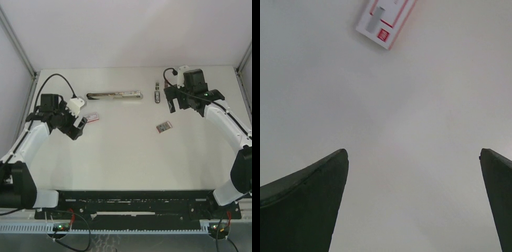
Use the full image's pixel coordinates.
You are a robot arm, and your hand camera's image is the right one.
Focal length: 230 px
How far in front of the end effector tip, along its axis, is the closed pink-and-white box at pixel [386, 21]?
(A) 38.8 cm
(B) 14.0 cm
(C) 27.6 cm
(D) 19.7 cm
(B)
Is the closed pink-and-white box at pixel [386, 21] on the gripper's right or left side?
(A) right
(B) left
(B)
